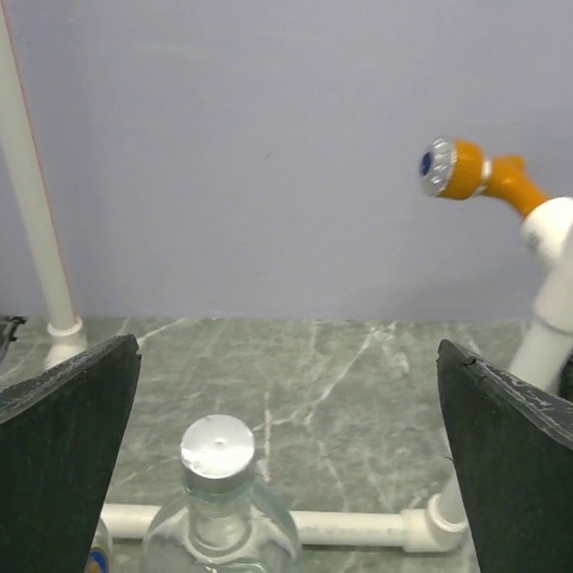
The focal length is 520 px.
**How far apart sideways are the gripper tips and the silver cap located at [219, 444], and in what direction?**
Left: 3.3 cm.

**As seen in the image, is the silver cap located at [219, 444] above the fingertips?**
No.

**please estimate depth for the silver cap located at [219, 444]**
22.5 cm.

